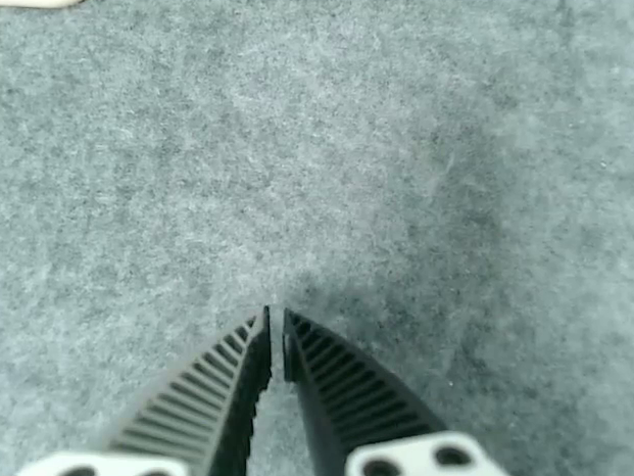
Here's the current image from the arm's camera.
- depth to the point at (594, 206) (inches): 5.8
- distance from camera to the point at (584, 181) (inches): 5.8
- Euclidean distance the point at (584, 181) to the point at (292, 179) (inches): 3.6
